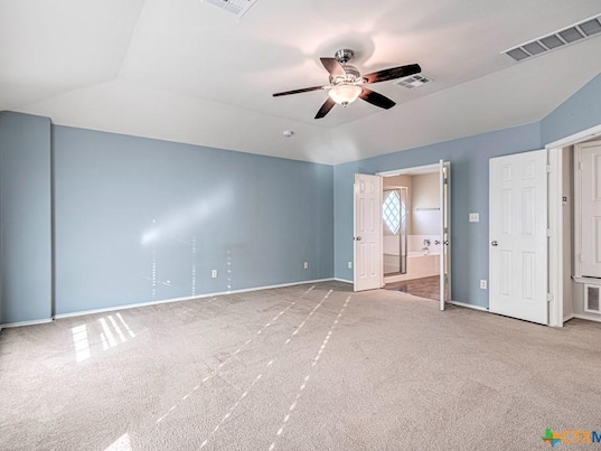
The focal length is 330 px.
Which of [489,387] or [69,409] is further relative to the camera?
[489,387]

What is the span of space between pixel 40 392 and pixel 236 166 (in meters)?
3.99

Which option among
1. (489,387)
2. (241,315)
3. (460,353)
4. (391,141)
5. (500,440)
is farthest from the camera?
(391,141)

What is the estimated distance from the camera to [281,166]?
19.9 feet

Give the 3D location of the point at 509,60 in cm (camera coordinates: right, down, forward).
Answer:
(201, -160, 332)

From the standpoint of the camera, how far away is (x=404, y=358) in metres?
2.96

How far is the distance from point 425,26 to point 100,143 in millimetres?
3978

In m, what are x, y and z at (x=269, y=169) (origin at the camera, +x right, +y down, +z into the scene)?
(-0.59, -1.01, 5.90)

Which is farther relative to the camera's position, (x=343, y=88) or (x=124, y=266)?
(x=124, y=266)

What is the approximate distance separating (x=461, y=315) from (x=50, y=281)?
5126 millimetres

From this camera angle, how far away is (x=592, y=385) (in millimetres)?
2569

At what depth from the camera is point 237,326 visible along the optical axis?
3.73 m

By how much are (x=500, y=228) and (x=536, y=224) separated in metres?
0.40

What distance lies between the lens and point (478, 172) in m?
4.74

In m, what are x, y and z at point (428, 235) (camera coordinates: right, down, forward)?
(3.16, 0.25, 8.47)

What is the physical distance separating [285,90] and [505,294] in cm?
376

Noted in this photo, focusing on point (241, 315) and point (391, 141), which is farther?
point (391, 141)

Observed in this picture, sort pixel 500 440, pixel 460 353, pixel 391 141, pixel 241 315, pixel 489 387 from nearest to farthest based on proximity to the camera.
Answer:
pixel 500 440 → pixel 489 387 → pixel 460 353 → pixel 241 315 → pixel 391 141

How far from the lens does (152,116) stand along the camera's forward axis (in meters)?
4.15

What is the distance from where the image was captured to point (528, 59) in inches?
130

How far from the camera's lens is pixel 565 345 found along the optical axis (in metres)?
3.38

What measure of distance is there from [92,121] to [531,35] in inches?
184

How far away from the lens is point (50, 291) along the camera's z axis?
375 centimetres
